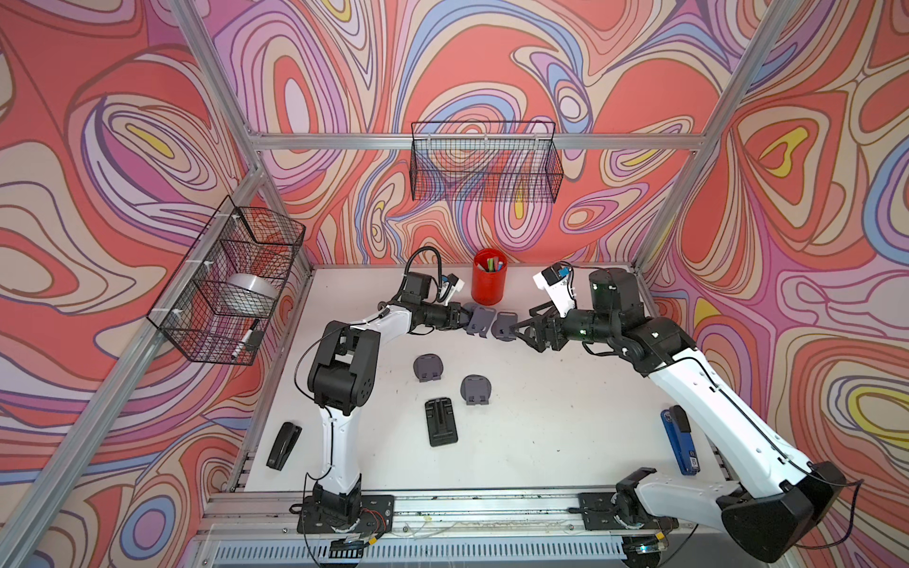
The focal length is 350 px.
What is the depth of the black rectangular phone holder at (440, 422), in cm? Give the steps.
Physical span ≈ 11.5 cm
Edge pixels: (438, 398), (443, 446)
Apparent span = √((443 − 438)² + (446 − 398)²) = 48 px
Distance = focal length × physical span / apparent span = 350 × 11.5 / 48 = 83.9 cm
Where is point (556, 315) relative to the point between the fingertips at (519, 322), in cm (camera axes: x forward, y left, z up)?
-9.0, -5.0, 1.8
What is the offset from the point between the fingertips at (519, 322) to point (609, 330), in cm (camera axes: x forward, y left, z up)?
-13.7, -12.3, -0.5
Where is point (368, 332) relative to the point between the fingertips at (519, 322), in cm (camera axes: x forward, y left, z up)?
-12.7, 27.4, -0.9
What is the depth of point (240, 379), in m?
0.889
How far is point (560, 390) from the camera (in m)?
0.939
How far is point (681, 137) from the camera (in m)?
0.916
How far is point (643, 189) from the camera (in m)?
1.052
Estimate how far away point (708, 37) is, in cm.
76.0
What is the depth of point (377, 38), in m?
0.765
